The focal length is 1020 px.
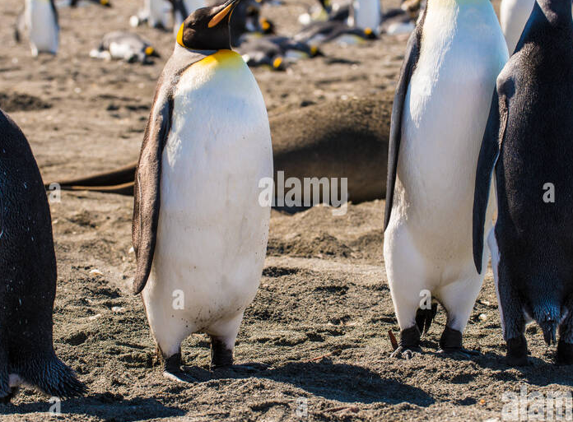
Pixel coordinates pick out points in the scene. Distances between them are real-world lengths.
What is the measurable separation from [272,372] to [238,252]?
521 millimetres

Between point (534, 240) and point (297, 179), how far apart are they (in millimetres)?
2970

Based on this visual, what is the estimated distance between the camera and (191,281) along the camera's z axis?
4271mm

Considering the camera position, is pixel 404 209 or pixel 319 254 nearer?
pixel 404 209

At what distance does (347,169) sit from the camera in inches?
273

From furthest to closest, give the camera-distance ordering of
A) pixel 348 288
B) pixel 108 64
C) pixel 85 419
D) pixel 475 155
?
pixel 108 64
pixel 348 288
pixel 475 155
pixel 85 419

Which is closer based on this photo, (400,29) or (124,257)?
(124,257)

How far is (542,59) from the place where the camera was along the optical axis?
4.20 m

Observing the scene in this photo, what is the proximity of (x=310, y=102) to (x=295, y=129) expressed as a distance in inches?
76.6

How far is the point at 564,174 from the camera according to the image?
4146 millimetres

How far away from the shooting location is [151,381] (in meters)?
4.18

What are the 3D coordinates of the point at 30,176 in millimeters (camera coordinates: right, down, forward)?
(-1035, -139, 4154)

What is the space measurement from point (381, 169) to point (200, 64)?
287cm

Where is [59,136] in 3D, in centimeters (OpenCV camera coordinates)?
(-192, -63, 871)

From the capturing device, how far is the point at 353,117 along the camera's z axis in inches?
282

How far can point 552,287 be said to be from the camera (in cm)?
417

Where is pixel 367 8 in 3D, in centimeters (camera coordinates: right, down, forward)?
(123, -307, 1555)

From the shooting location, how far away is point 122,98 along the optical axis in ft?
34.0

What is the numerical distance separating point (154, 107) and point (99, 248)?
190 cm

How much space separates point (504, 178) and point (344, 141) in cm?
281

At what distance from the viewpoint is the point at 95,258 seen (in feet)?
19.4

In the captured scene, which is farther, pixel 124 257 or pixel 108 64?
pixel 108 64

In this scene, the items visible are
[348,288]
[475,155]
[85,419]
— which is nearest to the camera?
[85,419]
